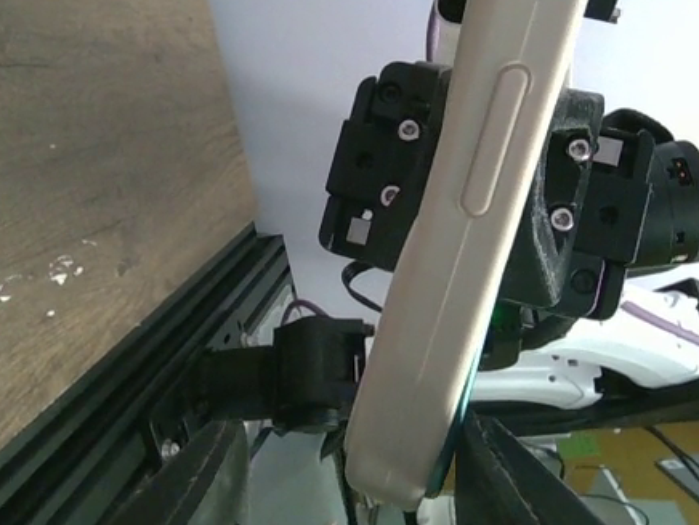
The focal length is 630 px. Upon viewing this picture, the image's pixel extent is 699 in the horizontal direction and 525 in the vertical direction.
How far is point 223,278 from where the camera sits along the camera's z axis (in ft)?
2.113

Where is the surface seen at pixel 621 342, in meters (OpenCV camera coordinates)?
(0.182, 0.054, 0.424)

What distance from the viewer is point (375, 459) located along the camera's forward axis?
89mm

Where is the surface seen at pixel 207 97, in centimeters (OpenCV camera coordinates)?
(-15.2, -17.7, 66.3)

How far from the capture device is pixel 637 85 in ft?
2.295

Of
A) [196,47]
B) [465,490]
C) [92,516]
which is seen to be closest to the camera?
[465,490]

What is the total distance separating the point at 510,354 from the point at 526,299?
0.161 metres

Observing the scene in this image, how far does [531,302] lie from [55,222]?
0.325 m

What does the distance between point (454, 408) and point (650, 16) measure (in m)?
0.730

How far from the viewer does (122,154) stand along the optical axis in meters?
0.485

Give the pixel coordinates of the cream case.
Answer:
[486, 156]

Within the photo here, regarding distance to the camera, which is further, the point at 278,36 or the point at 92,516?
the point at 278,36

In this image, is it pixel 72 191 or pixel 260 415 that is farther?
pixel 260 415

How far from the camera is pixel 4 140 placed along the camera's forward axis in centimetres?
36.2

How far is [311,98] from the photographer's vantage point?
0.768 metres

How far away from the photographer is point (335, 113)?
770 millimetres

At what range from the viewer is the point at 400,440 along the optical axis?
0.086 m

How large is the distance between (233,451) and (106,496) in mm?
380
